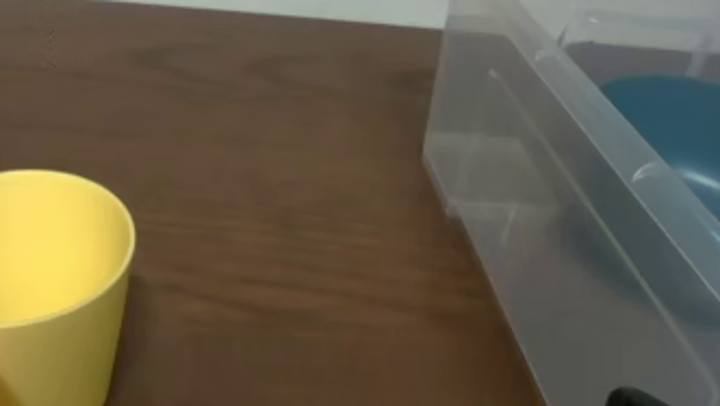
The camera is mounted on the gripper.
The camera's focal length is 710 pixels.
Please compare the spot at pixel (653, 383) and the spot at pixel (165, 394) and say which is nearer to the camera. spot at pixel (653, 383)
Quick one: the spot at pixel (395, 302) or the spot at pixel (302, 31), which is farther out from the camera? spot at pixel (302, 31)
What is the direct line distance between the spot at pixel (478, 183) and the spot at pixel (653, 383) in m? 0.157
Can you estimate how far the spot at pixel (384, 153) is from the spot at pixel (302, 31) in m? 0.177
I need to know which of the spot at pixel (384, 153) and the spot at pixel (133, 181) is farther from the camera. spot at pixel (384, 153)
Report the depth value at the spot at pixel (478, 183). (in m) 0.380
